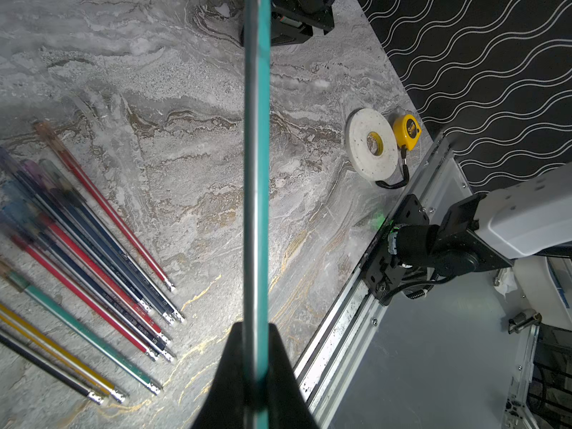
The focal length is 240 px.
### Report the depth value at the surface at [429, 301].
It's roughly 48.3 cm from the lens.

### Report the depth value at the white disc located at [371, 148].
It's roughly 44.4 cm from the lens.

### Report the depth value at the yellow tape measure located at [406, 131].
It's roughly 46.1 cm from the lens.

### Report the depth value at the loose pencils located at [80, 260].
It's roughly 20.3 cm from the lens.

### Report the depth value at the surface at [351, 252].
It's roughly 39.7 cm from the lens.

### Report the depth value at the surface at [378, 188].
It's roughly 44.5 cm from the lens.

